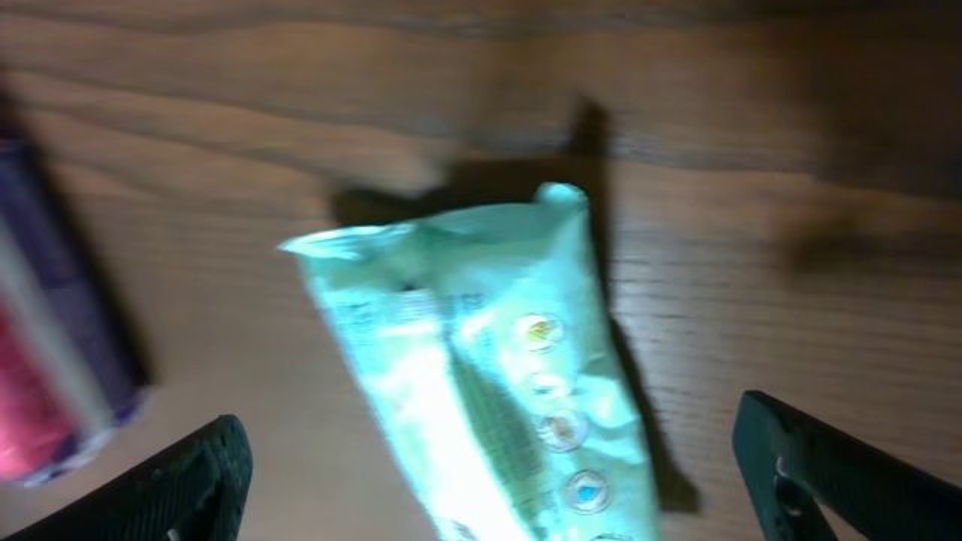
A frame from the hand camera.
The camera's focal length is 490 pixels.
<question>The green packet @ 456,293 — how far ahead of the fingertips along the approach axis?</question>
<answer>approx. 2.8 cm</answer>
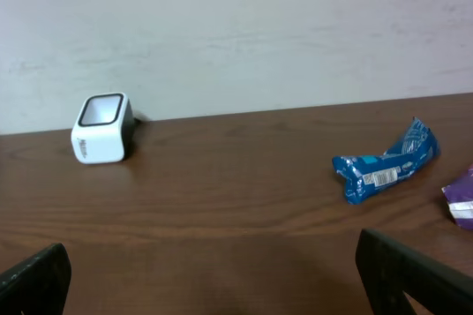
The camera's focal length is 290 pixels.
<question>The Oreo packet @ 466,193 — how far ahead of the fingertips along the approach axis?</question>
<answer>approx. 17.3 cm</answer>
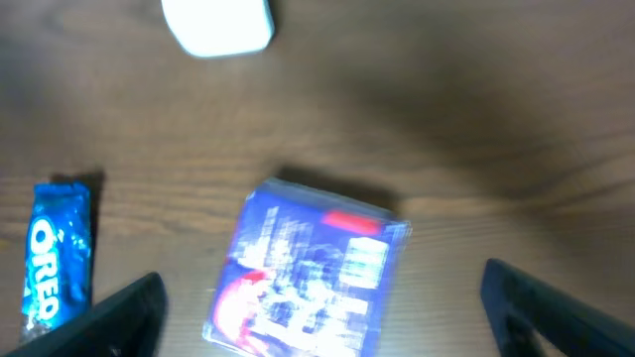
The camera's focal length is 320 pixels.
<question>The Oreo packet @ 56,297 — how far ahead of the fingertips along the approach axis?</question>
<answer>approx. 13.6 cm</answer>
